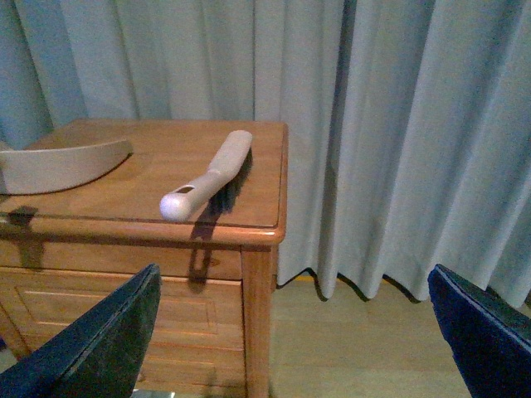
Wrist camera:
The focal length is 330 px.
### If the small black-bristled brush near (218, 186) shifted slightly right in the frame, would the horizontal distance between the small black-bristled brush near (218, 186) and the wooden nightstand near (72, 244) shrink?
no

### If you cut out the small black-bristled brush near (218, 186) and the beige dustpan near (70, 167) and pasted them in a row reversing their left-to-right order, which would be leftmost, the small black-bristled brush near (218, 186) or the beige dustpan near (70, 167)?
the small black-bristled brush

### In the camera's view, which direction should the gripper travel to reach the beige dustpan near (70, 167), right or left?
left

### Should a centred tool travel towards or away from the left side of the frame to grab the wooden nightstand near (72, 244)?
towards

